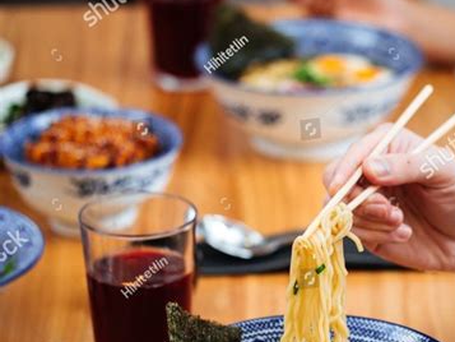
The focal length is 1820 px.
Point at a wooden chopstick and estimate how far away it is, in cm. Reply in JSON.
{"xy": [374, 153], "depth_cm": 128.1}
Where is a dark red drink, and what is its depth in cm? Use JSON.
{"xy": [135, 312], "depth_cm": 127.3}
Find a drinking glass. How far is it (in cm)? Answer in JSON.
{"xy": [135, 281], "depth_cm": 127.4}
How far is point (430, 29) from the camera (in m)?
1.914
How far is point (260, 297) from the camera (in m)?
1.418
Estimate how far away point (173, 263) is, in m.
1.291
